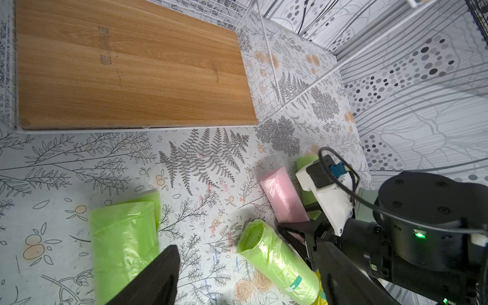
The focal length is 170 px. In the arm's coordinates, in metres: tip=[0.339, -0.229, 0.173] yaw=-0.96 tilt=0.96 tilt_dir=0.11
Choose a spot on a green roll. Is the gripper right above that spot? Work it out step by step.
Green roll: at (261, 247)
Spot straight below the gripper: (177, 231)
Error right in the picture ~ 0.103 m
Error up in the picture ~ -0.021 m
Picture right, in the arm's axes = (cos(yaw), sin(yaw)) = (cos(-0.96), sin(-0.96)) = (0.574, -0.819)
Picture up, in the arm's axes = (-sin(yaw), cos(yaw)) = (0.819, 0.574)
Move = error right * picture right + error up * picture up = 0.103 * (0.574, -0.819) + (-0.021) * (0.819, 0.574) = (0.042, -0.096) m
New position = tip + move = (0.339, -0.229) + (0.042, -0.096) = (0.381, -0.325) m
Distance to move = sqrt(0.042**2 + (-0.096)**2) = 0.105 m
Lined up (within 0.02 m)? 0.105 >= 0.02, so no
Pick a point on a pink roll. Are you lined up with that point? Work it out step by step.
Pink roll: at (277, 184)
Spot straight below the gripper: (177, 231)
Error right in the picture ~ 0.146 m
Error up in the picture ~ 0.064 m
Picture right, in the arm's axes = (cos(yaw), sin(yaw)) = (cos(-0.96), sin(-0.96)) = (0.574, -0.819)
Picture up, in the arm's axes = (-sin(yaw), cos(yaw)) = (0.819, 0.574)
Move = error right * picture right + error up * picture up = 0.146 * (0.574, -0.819) + 0.064 * (0.819, 0.574) = (0.136, -0.083) m
New position = tip + move = (0.339, -0.229) + (0.136, -0.083) = (0.475, -0.312) m
Distance to move = sqrt(0.136**2 + (-0.083)**2) = 0.159 m
Lined up (within 0.02 m)? 0.159 >= 0.02, so no
